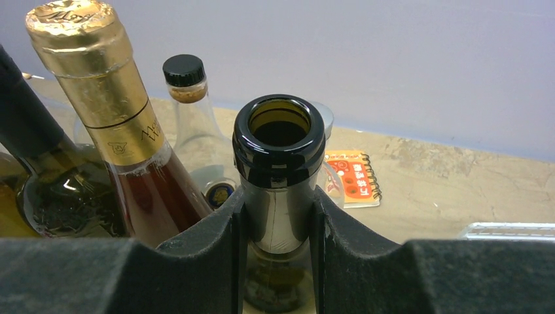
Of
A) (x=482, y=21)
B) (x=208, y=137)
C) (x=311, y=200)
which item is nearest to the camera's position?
(x=311, y=200)

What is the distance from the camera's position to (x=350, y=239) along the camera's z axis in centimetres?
7.8

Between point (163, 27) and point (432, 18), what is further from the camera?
point (163, 27)

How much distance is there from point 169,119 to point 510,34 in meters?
0.56

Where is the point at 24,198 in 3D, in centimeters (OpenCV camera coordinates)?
(-17.1, 2.4, 18.5)

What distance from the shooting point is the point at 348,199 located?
42.6 cm

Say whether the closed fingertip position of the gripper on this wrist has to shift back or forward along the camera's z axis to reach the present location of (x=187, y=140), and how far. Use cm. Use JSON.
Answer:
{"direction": "forward", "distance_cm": 9.1}

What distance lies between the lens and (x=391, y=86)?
47.0cm

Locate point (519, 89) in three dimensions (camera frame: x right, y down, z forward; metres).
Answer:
(0.367, -0.113, 0.436)

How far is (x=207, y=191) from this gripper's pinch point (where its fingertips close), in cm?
12.5

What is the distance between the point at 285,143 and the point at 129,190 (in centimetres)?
9.1

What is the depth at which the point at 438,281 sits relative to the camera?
3.3 centimetres

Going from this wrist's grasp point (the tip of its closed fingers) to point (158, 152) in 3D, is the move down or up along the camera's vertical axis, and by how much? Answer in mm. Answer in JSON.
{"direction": "up", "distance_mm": 20}

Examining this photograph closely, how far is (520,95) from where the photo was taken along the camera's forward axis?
0.44m

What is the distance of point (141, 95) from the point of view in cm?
11.8

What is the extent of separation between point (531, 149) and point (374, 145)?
0.29 meters

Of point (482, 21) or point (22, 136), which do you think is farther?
point (482, 21)

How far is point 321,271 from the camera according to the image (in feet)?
0.33

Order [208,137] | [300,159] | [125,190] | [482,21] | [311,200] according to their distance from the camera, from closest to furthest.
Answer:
[300,159]
[311,200]
[125,190]
[208,137]
[482,21]

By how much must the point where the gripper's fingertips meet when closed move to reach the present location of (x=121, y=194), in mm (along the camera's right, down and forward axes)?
(-84, 2, 1)

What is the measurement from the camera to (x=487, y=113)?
1.561 feet

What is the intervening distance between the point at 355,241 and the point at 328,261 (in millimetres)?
14

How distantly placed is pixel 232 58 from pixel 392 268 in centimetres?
49.2

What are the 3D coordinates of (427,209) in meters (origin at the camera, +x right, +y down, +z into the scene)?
(0.220, 0.073, 0.432)

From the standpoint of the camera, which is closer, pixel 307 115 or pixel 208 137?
pixel 307 115

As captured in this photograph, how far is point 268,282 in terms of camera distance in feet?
0.47

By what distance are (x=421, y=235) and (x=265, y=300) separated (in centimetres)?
32.8
